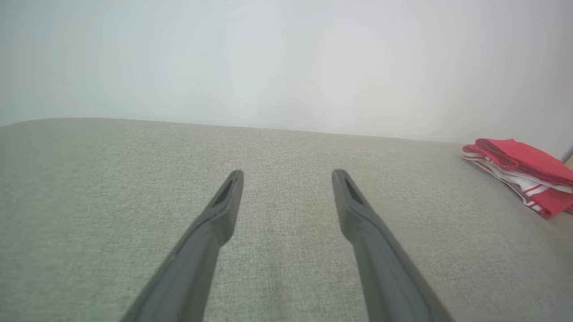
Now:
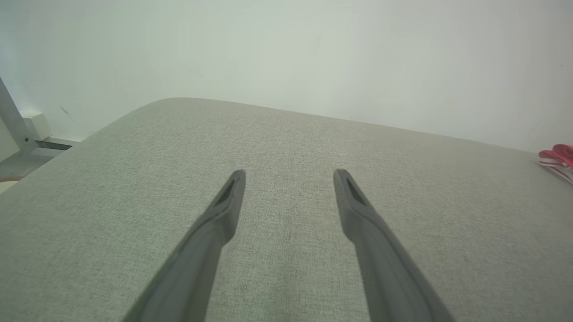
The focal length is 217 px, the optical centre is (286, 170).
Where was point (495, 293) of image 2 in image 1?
out of view
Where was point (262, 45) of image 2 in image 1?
[153, 41]
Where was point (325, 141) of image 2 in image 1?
[228, 169]
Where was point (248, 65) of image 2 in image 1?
[139, 68]
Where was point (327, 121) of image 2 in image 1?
[240, 134]
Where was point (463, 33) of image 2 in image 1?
[381, 23]
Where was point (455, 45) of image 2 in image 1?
[374, 36]
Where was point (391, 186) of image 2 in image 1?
[310, 228]
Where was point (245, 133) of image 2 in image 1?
[109, 173]
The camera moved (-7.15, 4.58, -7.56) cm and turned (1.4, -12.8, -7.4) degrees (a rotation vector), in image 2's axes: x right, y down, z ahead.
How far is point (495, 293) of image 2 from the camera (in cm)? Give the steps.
In image 1: out of view, so can't triangulate
Depth ≈ 18.1 cm
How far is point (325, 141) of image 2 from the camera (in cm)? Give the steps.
In image 1: (228, 169)
Lens distortion: small
With the camera's turn undone = (228, 169) rotated by (-1.4, 12.8, 7.4) degrees = (278, 170)
Disparity in x = 278 - 325 = -47 px
Pixels from centre = 278 - 286 = -8 px
Depth = (focal length * move right - pixels from centre * move ahead) / disparity = (217 * (-7.15) - (-8) * (-7.56)) / (-47) = (-1551.55 - 60.48) / (-47) = -1612.03 / (-47) = 34.3 cm
